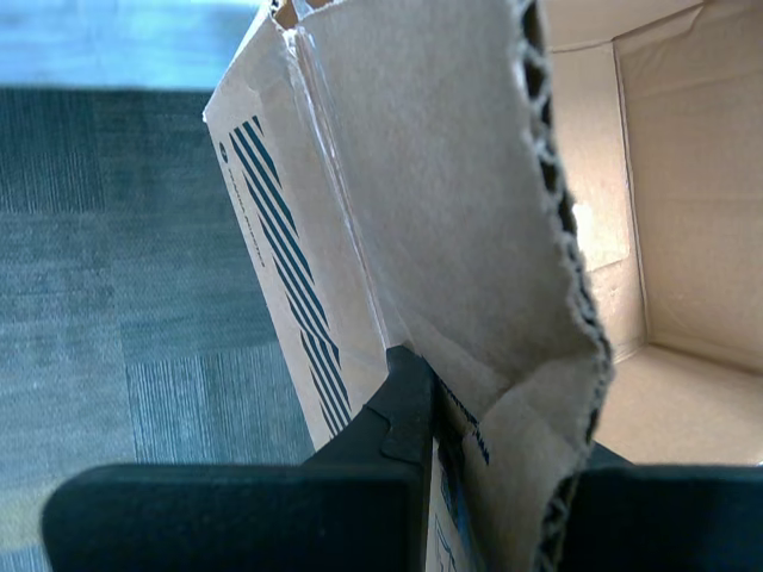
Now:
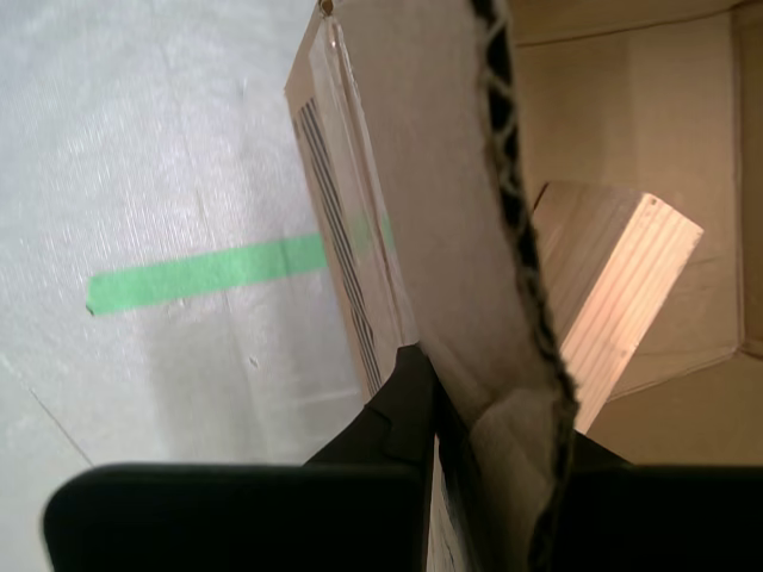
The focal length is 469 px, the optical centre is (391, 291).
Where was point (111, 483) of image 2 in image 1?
on the gripper
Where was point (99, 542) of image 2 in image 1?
on the gripper
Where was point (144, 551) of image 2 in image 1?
on the gripper
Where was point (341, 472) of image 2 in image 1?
on the gripper
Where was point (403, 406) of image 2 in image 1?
on the gripper
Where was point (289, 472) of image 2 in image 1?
on the gripper
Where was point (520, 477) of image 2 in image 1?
on the gripper
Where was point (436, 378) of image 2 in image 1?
on the gripper
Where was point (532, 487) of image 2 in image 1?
on the gripper
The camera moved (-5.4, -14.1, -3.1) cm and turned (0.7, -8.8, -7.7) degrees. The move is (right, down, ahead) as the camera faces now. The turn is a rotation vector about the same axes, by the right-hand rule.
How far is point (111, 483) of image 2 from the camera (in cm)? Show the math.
Match in image 1: it moves with the camera, so can't triangulate
Depth by eye: about 3.3 cm
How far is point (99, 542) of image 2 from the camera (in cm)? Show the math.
Match in image 1: it moves with the camera, so can't triangulate
Depth by eye: about 3.5 cm
